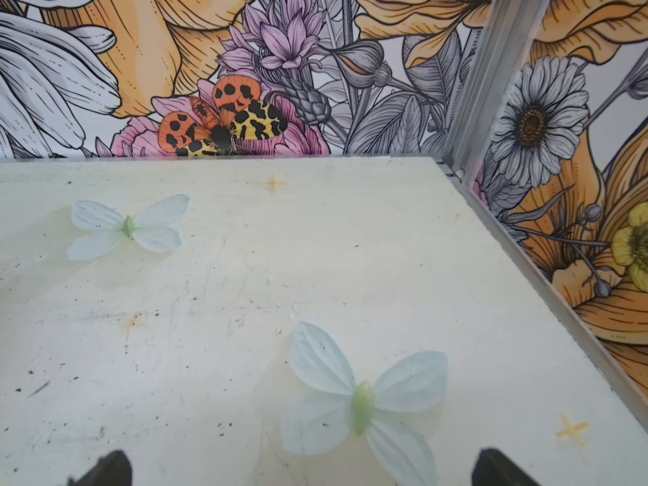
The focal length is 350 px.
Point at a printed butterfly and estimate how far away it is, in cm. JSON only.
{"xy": [245, 117], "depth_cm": 42.1}
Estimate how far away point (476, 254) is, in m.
0.312
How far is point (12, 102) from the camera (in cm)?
37.7
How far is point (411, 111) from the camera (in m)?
0.449
